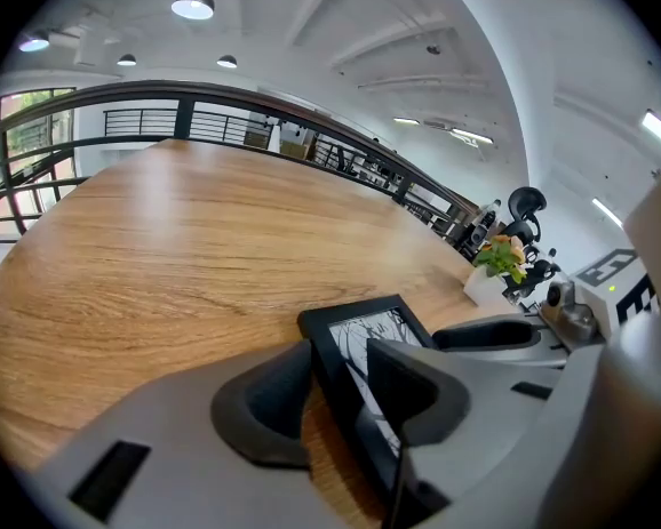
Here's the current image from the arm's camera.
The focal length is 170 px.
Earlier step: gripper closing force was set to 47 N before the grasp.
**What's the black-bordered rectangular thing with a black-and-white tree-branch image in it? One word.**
Frame

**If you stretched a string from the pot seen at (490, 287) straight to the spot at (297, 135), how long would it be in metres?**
6.73 m

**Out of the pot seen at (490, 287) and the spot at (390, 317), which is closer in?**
the spot at (390, 317)

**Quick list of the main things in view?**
Wooden table, picture frame, potted flowers, railings, ceiling lights, gripper

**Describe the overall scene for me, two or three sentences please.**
A gripper is working over a wood-grain surface in a bright indoor space with a white ceiling and hanging lamps. Its jaws are around a dark-framed item lying on the surface. Dark railings run along the far side, with more of the room beyond.

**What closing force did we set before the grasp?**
The closing force was set to 47 N.

